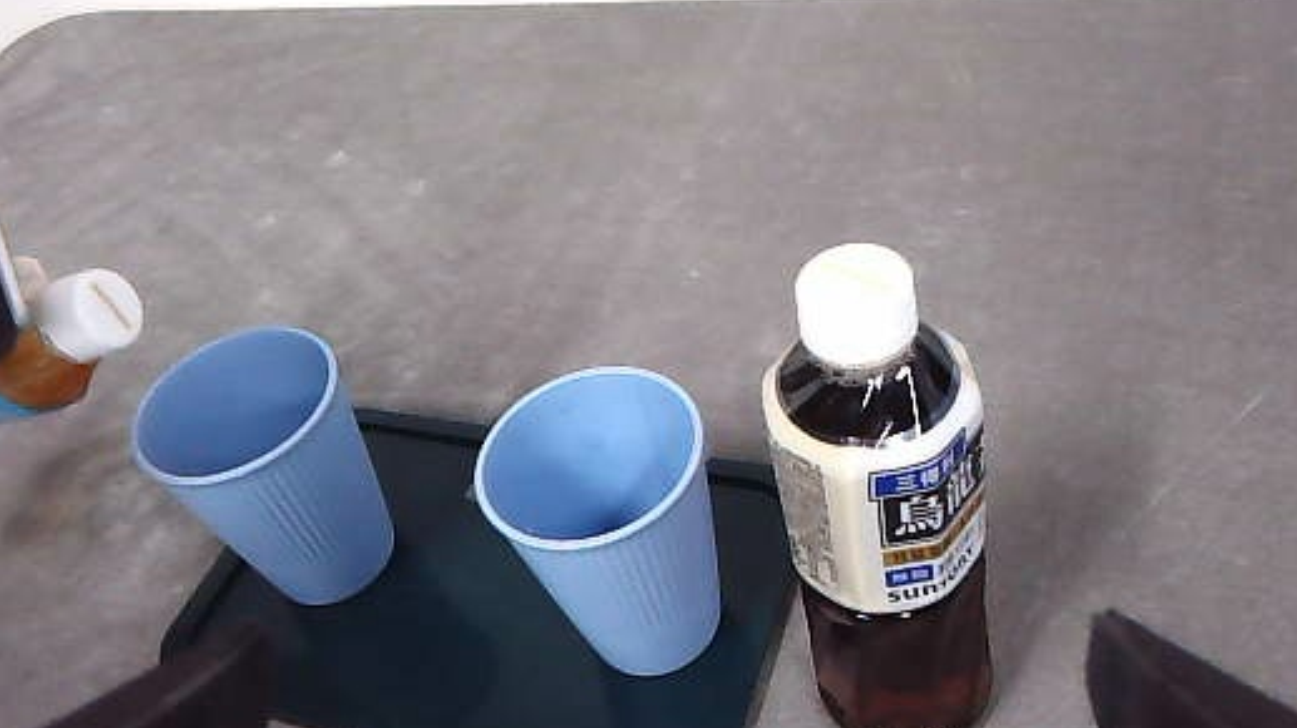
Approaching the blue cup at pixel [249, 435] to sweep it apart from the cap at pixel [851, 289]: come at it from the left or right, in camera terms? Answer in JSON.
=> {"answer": "right"}
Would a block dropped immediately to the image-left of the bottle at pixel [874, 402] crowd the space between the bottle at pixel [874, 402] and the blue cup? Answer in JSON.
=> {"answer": "yes"}
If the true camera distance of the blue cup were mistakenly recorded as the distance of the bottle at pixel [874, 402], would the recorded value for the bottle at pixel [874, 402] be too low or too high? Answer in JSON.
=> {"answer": "too high"}
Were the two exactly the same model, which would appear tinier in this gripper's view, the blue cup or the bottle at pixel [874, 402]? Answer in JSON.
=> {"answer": "the blue cup"}
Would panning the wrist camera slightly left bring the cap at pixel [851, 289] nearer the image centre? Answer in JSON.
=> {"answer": "no"}
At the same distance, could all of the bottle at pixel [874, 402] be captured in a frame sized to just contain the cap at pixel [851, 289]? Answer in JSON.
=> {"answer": "no"}
